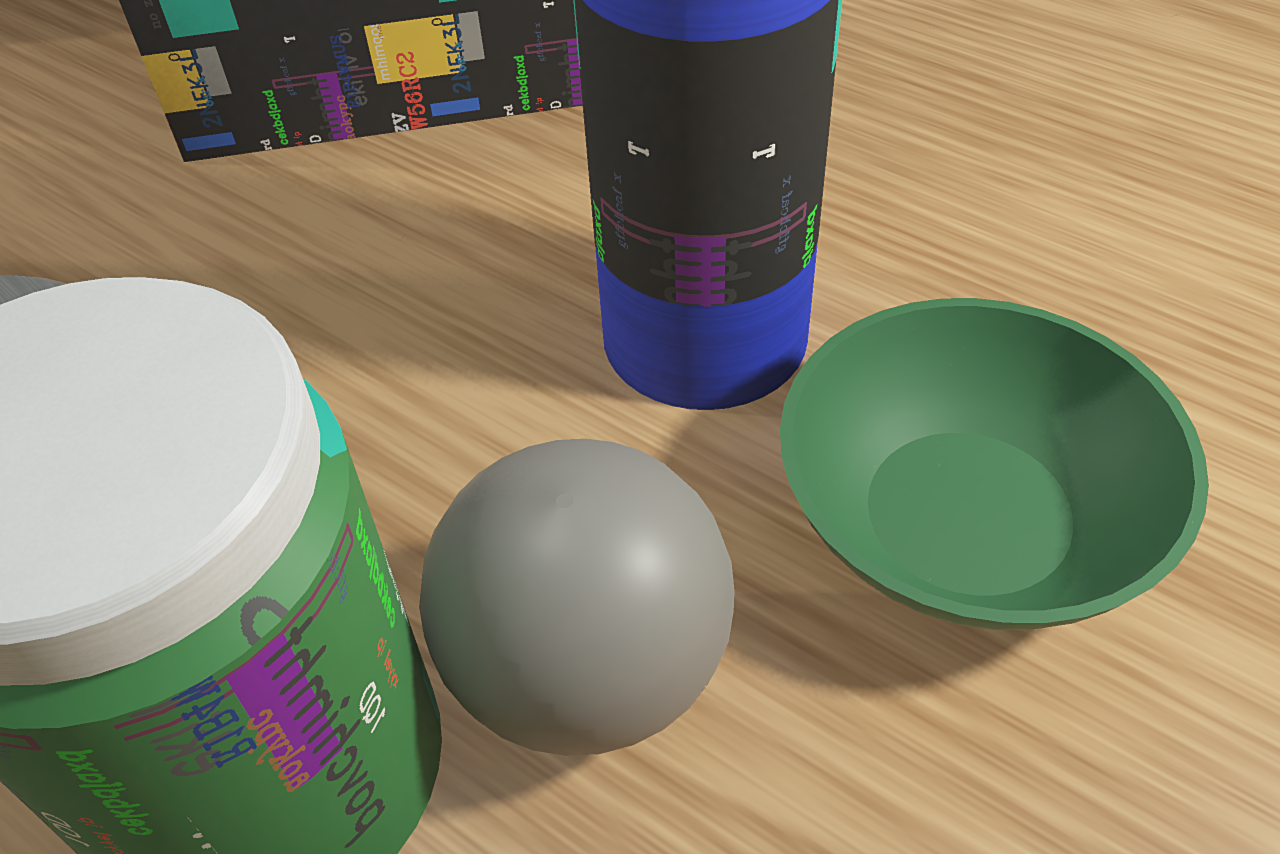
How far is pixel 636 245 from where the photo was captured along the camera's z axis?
295mm

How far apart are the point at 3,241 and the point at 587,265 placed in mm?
192

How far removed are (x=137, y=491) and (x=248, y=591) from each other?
21 mm

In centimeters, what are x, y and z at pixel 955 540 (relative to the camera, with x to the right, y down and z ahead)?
(7.8, 2.8, 29.8)

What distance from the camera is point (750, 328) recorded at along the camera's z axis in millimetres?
312

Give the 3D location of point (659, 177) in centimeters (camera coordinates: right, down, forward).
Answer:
(0.4, -5.7, 27.5)

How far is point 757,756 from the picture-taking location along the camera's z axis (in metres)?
0.267

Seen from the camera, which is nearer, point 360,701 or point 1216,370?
point 360,701

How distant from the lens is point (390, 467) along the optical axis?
1.065 ft

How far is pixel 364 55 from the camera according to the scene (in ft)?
1.301

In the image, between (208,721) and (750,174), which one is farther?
(750,174)

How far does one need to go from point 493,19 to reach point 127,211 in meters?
0.137

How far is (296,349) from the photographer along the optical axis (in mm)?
355

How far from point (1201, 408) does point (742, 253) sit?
0.453ft

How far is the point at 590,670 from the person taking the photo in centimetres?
22.6

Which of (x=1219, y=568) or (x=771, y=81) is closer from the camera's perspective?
(x=771, y=81)

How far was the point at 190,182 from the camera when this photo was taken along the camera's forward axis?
16.06 inches
